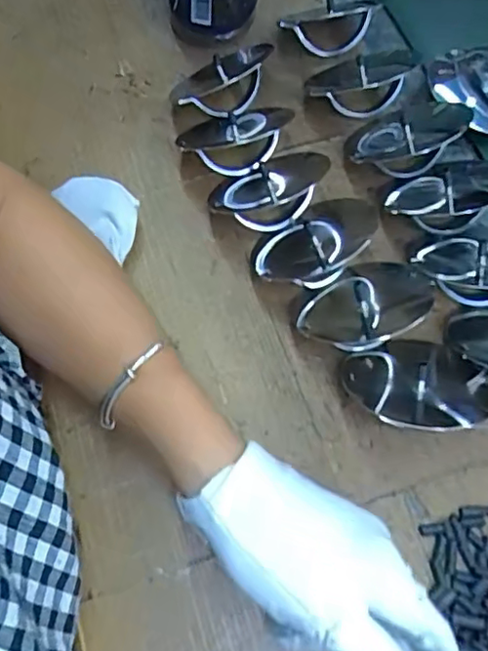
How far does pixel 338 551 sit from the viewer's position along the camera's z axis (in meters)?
0.298

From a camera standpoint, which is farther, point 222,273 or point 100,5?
point 100,5

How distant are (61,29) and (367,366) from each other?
37.6 cm

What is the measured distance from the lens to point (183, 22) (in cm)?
45.6

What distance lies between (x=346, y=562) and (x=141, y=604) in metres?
0.121

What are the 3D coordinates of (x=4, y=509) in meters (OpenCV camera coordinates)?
(-0.107, 0.081, 0.271)

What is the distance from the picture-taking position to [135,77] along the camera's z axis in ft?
1.514

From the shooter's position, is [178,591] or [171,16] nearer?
[178,591]

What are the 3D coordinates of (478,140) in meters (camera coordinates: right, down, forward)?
(0.169, -0.137, 0.443)

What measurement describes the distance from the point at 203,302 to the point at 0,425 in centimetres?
17.3

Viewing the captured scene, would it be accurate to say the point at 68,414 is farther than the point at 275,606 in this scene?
Yes

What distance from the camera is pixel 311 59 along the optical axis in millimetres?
462

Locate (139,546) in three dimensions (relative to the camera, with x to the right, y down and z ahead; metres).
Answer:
(-0.061, 0.122, 0.354)

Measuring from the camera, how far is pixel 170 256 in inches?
16.27

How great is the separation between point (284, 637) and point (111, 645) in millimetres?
95

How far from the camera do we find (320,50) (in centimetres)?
45.9

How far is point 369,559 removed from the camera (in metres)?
0.297

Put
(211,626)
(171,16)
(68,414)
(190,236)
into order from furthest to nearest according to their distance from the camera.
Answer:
(171,16)
(190,236)
(68,414)
(211,626)

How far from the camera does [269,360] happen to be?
0.393 meters

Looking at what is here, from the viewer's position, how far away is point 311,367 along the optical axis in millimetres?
392

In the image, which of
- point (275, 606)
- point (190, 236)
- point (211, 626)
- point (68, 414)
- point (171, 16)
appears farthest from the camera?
point (171, 16)

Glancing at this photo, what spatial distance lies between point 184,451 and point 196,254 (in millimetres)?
159

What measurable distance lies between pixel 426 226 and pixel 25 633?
1.073ft
